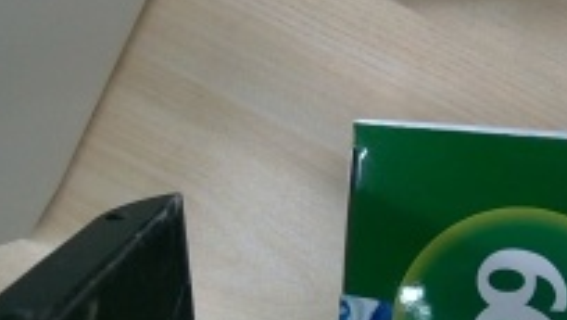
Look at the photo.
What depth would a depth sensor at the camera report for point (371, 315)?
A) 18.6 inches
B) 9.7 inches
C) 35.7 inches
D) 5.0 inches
D
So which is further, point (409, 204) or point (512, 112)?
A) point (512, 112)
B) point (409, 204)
A
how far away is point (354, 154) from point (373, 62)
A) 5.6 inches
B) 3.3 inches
B
